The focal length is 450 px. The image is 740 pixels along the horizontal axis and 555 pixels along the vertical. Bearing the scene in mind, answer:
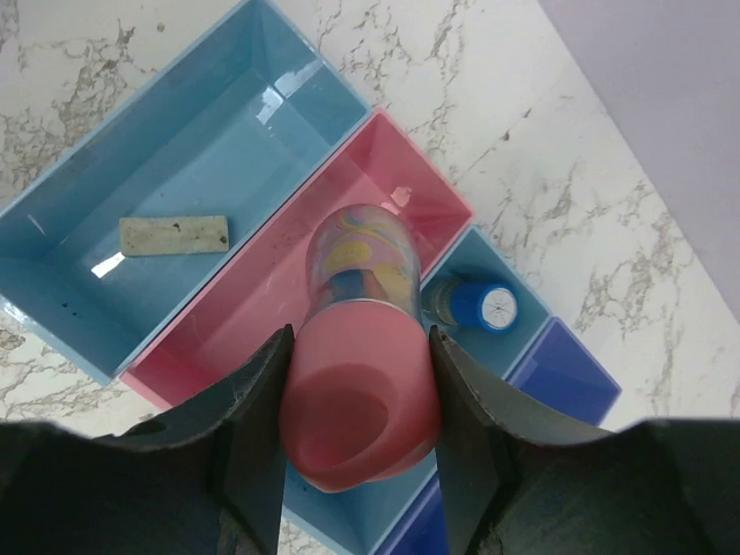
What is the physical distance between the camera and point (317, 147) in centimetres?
27.6

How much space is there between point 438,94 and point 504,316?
0.160m

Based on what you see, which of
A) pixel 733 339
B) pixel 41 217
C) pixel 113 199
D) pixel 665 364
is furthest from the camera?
pixel 733 339

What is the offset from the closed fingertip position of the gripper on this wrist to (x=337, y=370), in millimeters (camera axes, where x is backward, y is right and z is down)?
(41, -5, 1)

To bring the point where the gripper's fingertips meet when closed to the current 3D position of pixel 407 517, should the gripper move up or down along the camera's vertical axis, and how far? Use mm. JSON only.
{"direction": "down", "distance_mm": 101}

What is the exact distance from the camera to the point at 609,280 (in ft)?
1.184

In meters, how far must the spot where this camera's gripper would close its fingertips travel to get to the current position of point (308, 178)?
0.091

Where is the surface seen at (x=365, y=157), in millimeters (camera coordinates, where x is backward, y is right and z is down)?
(-268, -1, -71)

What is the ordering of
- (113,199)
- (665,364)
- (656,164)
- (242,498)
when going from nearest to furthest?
(242,498)
(113,199)
(656,164)
(665,364)

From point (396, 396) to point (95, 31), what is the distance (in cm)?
25.9

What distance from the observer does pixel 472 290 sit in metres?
0.256

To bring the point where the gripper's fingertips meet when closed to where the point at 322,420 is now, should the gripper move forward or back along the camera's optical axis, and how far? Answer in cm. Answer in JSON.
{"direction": "back", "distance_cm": 4.1}

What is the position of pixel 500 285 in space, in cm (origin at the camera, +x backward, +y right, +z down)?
(-24.7, 7.2, 0.4)

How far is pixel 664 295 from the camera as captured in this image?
1.249 feet

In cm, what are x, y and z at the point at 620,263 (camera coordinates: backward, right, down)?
(-36.4, 20.4, -1.2)

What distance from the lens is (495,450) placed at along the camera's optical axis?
0.070 meters

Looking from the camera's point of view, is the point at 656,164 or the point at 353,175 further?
the point at 656,164

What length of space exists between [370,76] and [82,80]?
0.164m

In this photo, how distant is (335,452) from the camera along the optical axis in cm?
10.7

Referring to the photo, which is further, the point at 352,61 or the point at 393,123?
the point at 352,61

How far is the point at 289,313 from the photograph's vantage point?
27.3 cm

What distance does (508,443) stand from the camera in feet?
0.212

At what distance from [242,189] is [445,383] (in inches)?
7.65

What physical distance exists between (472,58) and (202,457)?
32.4 centimetres

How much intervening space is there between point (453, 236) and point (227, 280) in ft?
0.427

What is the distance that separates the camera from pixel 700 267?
39.5cm

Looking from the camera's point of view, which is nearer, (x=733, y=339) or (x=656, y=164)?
(x=656, y=164)
